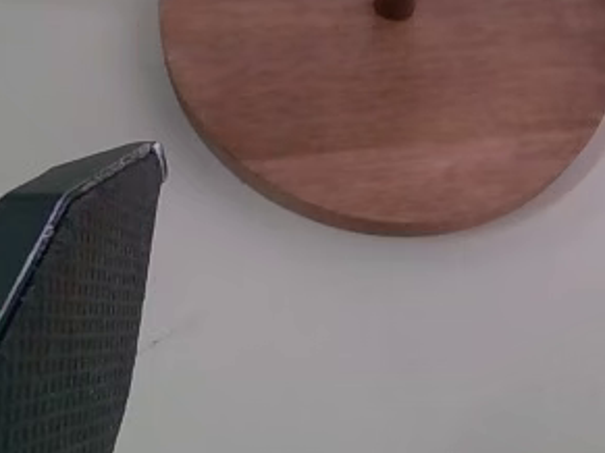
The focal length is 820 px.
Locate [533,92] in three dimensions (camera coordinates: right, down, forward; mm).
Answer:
(70, -40, 243)

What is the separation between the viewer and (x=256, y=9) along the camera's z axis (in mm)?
246

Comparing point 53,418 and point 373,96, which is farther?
point 373,96

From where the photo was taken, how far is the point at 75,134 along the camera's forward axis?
23.7 centimetres

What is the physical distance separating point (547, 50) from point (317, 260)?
9.8cm

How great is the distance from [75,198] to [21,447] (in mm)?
23

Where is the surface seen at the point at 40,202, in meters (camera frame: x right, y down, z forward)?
(-0.024, -0.002, 0.078)

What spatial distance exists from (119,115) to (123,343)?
162 mm

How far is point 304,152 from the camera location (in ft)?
0.762

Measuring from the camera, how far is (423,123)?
0.779 feet

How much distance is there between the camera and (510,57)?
0.247m

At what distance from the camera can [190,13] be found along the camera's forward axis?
0.243m

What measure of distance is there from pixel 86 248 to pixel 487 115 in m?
0.181

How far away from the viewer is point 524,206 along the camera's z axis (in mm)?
241

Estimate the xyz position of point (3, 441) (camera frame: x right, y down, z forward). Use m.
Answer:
(-0.022, 0.016, 0.064)

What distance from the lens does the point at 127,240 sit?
0.295ft

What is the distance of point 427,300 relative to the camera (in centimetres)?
22.9

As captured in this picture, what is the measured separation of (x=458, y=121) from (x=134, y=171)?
0.161m

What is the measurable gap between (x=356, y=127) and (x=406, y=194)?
24 millimetres
